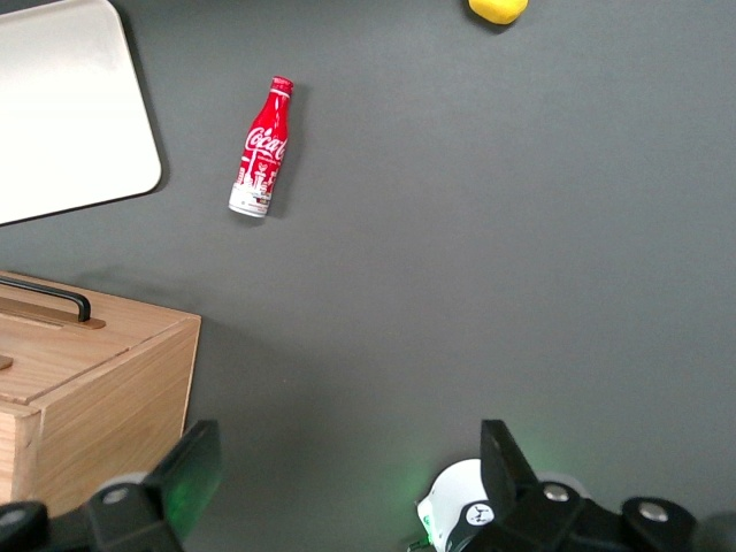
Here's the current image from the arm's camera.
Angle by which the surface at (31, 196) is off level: 0 deg
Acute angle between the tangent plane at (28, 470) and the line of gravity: 7 deg
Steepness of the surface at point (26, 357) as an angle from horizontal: 88 deg
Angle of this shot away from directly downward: 9 deg
